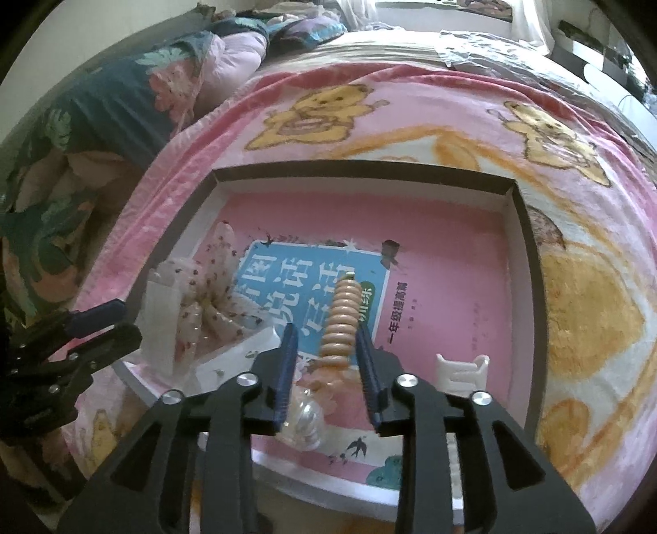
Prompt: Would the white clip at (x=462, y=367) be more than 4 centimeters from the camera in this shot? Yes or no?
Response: Yes

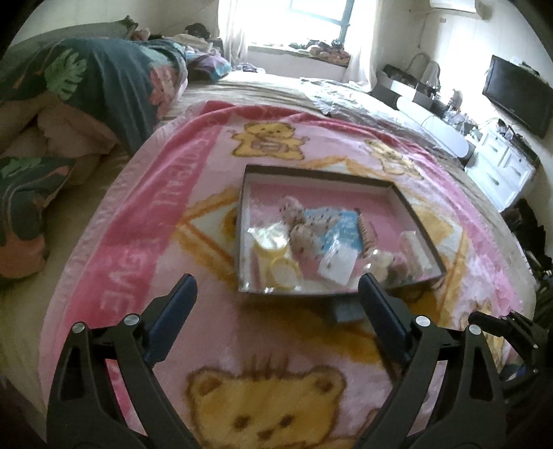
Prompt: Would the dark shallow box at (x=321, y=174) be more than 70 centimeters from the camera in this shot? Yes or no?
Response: No

